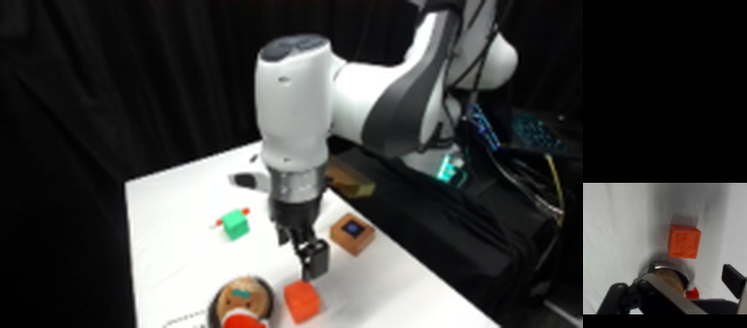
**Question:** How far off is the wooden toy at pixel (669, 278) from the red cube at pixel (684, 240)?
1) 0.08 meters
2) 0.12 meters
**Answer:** 1)

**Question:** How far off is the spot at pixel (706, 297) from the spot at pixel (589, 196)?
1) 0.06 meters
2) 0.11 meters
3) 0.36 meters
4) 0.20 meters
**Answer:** 3)

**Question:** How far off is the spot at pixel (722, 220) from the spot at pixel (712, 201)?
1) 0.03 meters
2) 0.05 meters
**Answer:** 2)

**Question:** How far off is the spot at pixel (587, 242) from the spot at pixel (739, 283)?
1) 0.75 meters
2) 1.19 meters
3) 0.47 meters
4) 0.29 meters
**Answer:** 4)

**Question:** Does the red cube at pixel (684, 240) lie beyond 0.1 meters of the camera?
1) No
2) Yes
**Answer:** 2)

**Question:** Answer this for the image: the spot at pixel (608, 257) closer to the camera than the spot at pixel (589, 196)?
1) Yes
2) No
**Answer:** 2)

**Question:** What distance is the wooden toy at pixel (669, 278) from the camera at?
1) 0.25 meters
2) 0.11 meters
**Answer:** 1)

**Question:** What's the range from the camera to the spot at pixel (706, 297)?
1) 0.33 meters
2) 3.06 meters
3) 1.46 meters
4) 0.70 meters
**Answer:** 1)

